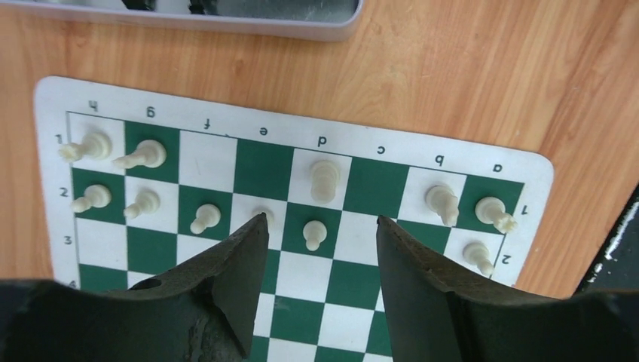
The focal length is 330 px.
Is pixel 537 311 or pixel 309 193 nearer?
pixel 537 311

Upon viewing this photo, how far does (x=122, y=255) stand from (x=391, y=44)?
234mm

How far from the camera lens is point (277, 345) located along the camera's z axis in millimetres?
253

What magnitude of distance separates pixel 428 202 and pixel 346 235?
5.9 cm

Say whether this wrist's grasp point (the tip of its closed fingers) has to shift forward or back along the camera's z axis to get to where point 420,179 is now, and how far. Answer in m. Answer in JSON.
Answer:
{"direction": "forward", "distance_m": 0.060}

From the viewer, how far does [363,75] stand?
0.637 ft

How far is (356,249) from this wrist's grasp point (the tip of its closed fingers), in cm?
8.4

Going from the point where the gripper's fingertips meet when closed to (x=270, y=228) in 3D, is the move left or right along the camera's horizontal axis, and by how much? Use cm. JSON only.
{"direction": "left", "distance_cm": 3.6}

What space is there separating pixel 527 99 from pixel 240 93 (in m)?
0.17

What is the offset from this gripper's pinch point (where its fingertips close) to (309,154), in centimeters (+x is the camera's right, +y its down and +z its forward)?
(-0.9, -3.6, 5.9)

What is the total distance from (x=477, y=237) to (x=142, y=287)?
0.21 meters

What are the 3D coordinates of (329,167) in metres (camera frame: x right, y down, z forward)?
(0.003, -0.010, 0.208)

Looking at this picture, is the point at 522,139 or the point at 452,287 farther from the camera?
the point at 522,139

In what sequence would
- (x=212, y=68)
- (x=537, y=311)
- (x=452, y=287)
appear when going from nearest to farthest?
(x=537, y=311), (x=452, y=287), (x=212, y=68)

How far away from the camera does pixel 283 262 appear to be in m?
0.23

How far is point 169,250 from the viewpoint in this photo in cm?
23.3

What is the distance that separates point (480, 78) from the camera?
0.629 ft

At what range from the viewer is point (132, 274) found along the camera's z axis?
0.24 metres

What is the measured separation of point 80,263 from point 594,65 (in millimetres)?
366

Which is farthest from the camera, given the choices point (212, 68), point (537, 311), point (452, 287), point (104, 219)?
point (104, 219)

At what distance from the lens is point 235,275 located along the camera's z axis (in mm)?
92

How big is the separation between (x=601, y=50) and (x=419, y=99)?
0.345 feet

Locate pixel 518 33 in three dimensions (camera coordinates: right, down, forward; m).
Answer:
(0.110, -0.086, 0.184)

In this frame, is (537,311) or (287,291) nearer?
(537,311)

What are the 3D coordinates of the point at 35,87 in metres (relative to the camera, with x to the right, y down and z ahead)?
(-0.184, -0.061, 0.205)

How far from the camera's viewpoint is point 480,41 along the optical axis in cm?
18.6

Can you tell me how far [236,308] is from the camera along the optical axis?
94 millimetres
